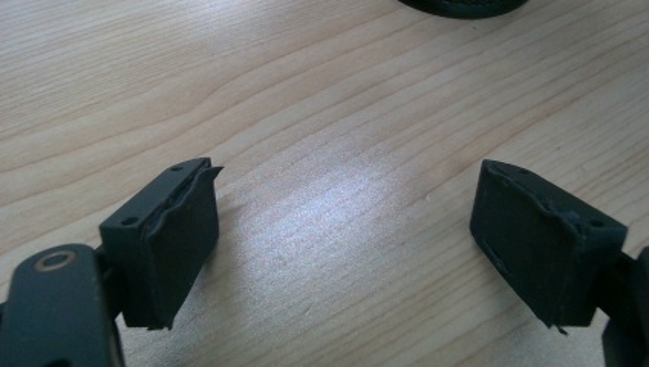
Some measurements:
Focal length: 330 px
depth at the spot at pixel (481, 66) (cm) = 13.2
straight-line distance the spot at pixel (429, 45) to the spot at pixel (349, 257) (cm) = 9.5
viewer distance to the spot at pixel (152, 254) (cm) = 6.2
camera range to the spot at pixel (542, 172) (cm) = 11.3
